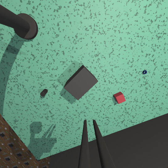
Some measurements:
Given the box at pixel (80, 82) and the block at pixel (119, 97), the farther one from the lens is the block.
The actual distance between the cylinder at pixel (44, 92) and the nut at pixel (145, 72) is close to 484 mm.
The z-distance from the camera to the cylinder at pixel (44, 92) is 423 mm.
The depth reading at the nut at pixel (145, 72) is 466 mm.
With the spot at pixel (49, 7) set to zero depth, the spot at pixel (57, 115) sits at 142 mm.
